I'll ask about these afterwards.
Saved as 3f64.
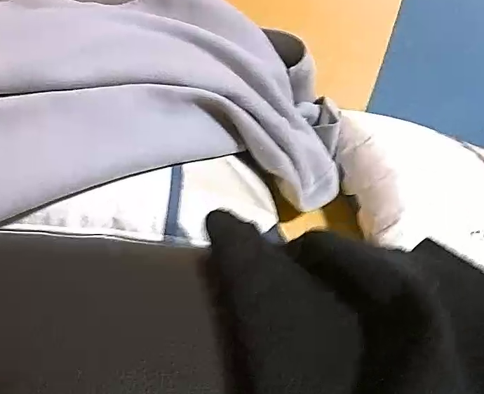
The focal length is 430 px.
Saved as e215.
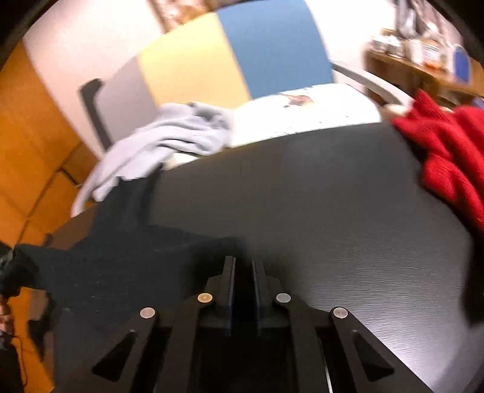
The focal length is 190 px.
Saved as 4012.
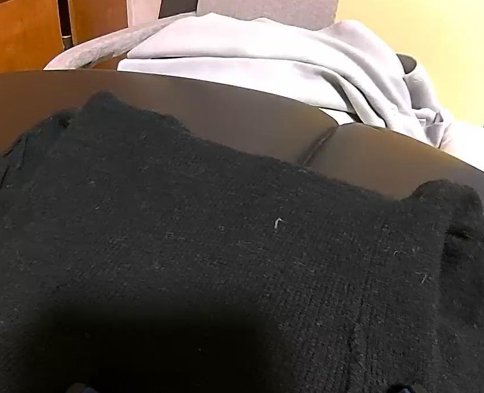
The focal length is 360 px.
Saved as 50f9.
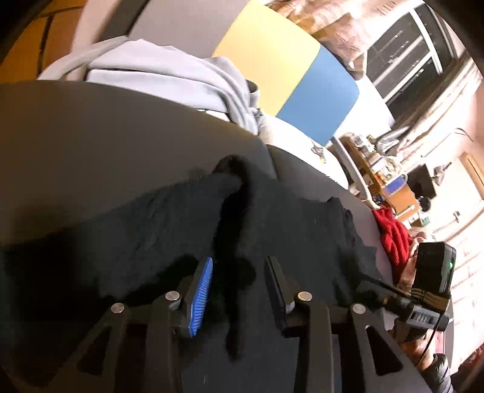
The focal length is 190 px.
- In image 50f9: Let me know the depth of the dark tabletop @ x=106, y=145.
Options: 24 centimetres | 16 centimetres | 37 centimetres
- 16 centimetres
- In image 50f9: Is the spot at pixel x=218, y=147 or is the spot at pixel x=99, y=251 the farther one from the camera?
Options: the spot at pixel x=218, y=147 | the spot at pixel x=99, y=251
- the spot at pixel x=218, y=147
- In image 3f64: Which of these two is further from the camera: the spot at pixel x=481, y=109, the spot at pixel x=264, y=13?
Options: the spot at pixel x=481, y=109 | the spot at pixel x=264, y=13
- the spot at pixel x=481, y=109
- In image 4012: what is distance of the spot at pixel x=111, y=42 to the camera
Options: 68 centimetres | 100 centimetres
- 68 centimetres
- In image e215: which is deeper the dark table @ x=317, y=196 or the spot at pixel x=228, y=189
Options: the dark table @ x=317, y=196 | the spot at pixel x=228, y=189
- the spot at pixel x=228, y=189
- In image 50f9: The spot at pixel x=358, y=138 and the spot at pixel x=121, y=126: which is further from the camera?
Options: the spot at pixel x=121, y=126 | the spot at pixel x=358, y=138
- the spot at pixel x=358, y=138
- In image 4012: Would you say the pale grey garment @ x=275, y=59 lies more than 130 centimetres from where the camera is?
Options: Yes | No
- No
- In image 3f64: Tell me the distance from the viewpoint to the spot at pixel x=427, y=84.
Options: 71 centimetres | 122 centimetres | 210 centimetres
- 71 centimetres
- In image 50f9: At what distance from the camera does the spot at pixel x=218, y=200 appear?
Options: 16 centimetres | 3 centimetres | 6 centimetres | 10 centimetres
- 16 centimetres
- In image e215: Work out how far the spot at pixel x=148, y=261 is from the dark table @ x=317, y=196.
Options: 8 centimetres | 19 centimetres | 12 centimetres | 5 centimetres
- 19 centimetres
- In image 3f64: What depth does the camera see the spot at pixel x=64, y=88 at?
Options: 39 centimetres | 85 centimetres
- 39 centimetres
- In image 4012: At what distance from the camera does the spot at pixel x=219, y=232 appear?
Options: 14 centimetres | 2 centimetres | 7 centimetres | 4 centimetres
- 14 centimetres
